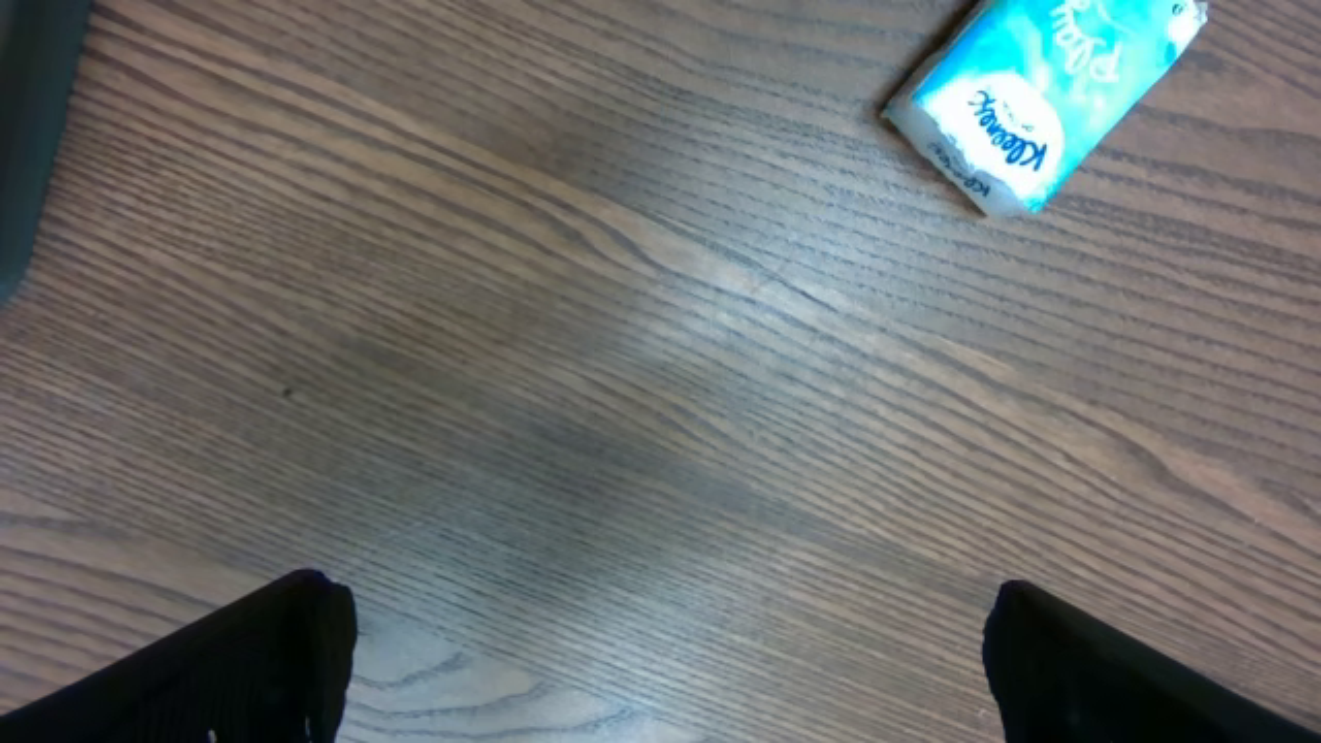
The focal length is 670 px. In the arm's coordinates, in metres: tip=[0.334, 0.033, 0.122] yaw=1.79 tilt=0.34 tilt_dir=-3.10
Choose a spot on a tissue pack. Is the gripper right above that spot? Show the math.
Tissue pack: at (1028, 85)
Where the gripper would land: (635, 427)
Gap right in the image ≈ 0.109 m
Gap up in the image ≈ 0.104 m
Image right, in the arm's axes = (cos(yaw), sin(yaw)) = (cos(1.79), sin(1.79)) = (-0.217, 0.976)
Image up, in the arm's axes = (-sin(yaw), cos(yaw)) = (-0.976, -0.217)
Move = gap right × image right + gap up × image up = 0.109 × (-0.217, 0.976) + 0.104 × (-0.976, -0.217) = (-0.125, 0.084) m
New position = tip + move = (0.334, 0.033) + (-0.125, 0.084) = (0.209, 0.117) m
Length of the move = √((-0.125)² + 0.084²) = 0.151 m
Lined up (within 0.02 m)? 0.151 ≥ 0.02, so no
